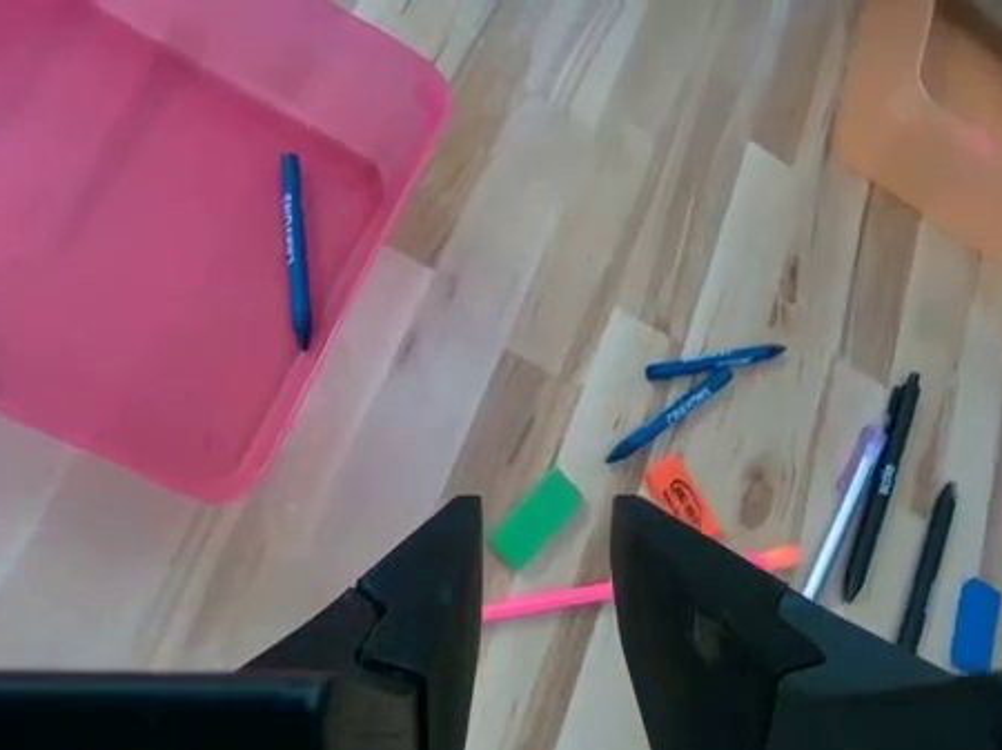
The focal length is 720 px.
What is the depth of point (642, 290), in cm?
37.1
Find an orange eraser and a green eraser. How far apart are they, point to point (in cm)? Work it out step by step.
Orange eraser: at (673, 488), depth ≈ 34.4 cm
Green eraser: at (544, 510), depth ≈ 32.4 cm
Gap across the image ≈ 6.4 cm
Depth gap = 34.4 - 32.4 = 2.0 cm
Straight-line distance = sqrt(gap across the image^2 + depth gap^2) = sqrt(6.4^2 + 2.0^2) = 6.7 cm
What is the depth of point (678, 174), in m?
0.397
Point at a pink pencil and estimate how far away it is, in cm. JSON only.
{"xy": [555, 599], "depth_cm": 31.4}
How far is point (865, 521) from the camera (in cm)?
38.4
